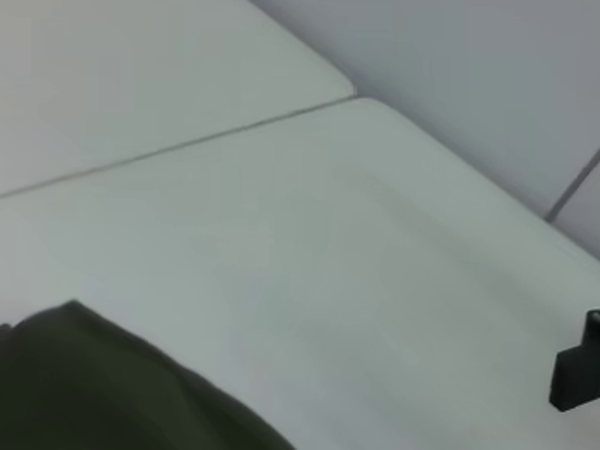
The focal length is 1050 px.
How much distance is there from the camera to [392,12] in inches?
33.47

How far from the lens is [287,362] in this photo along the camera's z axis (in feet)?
1.685

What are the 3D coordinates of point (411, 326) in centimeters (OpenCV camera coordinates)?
(6.3, 5.8, 59.9)

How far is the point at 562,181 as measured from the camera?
81.2 cm

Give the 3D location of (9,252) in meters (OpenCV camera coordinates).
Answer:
(-0.133, 0.013, 0.475)

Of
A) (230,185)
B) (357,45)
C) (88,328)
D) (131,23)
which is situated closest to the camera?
(88,328)

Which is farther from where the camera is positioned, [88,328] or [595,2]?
[595,2]

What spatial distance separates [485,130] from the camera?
0.834 m

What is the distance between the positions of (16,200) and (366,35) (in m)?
0.430

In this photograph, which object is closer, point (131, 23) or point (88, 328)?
point (88, 328)

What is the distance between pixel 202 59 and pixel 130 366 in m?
0.411

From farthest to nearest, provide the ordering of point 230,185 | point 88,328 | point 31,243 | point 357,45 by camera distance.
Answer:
point 357,45 → point 230,185 → point 31,243 → point 88,328

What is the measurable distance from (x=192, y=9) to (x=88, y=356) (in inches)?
19.35

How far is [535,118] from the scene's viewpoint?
2.659 ft

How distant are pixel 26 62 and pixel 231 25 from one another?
245mm

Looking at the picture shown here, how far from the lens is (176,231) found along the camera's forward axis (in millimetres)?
557

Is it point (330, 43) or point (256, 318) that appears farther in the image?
point (330, 43)

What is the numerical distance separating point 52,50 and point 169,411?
1.144 ft

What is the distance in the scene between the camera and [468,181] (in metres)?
0.810

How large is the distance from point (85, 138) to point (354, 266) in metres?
0.173

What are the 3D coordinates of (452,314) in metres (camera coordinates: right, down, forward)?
(0.091, 0.054, 0.634)

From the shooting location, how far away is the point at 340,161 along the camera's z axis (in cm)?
72.9

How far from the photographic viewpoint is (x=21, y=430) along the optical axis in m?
0.342
